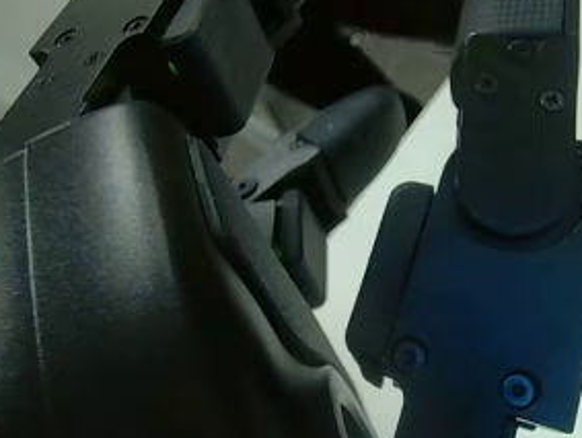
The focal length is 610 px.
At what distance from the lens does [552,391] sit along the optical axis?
0.227 feet

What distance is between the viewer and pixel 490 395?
7.1cm

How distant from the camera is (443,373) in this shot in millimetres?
73

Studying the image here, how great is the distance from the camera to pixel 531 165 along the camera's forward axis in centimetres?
7.4

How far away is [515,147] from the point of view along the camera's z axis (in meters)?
0.074

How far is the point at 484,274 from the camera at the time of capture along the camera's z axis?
75mm

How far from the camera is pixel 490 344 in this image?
73 mm

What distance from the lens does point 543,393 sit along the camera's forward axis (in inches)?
2.73
